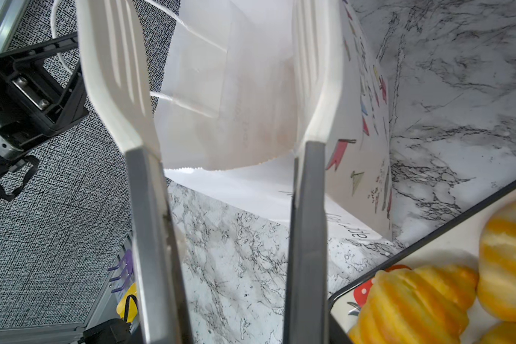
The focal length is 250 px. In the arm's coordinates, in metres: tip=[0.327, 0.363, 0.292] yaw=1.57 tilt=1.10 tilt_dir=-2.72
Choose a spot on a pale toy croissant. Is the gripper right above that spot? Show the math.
Pale toy croissant: at (413, 320)
Spot straight below the gripper: (381, 305)
Offset right in the picture ≈ 0.025 m
Offset up in the picture ≈ -0.011 m
Picture right, in the arm's axes = (cos(yaw), sin(yaw)) = (cos(1.57), sin(1.57)) = (0.001, 1.000)
Picture up, in the arm's axes = (-sin(yaw), cos(yaw)) = (-1.000, 0.001)
Move = offset right × picture right + offset up × picture up = 0.025 × (0.001, 1.000) + (-0.011) × (-1.000, 0.001) = (0.011, 0.025) m
Target = tip + move = (0.327, 0.363) + (0.011, 0.025) = (0.338, 0.388) m
Length of the move = √(0.011² + 0.025²) = 0.027 m
Lined up (within 0.02 m)? 0.027 ≥ 0.02, so no
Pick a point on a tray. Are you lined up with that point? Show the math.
Tray: at (451, 244)
Spot straight below the gripper: (381, 305)
Offset right in the picture ≈ 0.072 m
Offset up in the picture ≈ 0.051 m
Picture right, in the arm's axes = (cos(yaw), sin(yaw)) = (cos(1.57), sin(1.57)) = (0.001, 1.000)
Picture up, in the arm's axes = (-sin(yaw), cos(yaw)) = (-1.000, 0.001)
Move = offset right × picture right + offset up × picture up = 0.072 × (0.001, 1.000) + 0.051 × (-1.000, 0.001) = (-0.051, 0.072) m
Target = tip + move = (0.327, 0.363) + (-0.051, 0.072) = (0.276, 0.435) m
Length of the move = √((-0.051)² + 0.072²) = 0.088 m
Lined up (within 0.02 m)? 0.088 ≥ 0.02, so no
